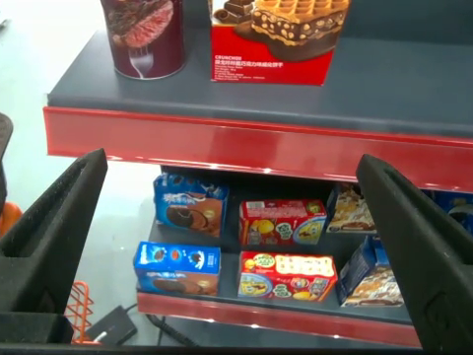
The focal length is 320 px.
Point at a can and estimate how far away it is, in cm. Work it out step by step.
Location: (143, 21)
Endpoints: (109, 40), (182, 37)
Apparent size = sqrt((182 - 109)**2 + (40 - 37)**2) = 73 px
Actual size ~ 5.9 cm
Depth = focal length * actual size / apparent size = 320 * 5.9 / 73 = 25.9 cm
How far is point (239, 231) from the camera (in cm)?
61.0
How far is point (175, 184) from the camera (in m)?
0.611
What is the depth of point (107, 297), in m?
1.090
